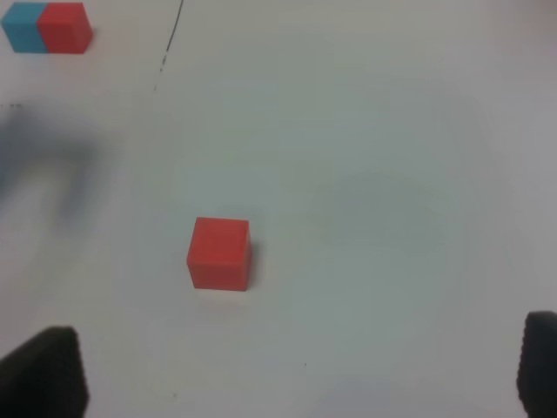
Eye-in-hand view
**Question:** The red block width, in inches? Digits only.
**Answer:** 1.7

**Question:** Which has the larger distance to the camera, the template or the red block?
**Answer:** template

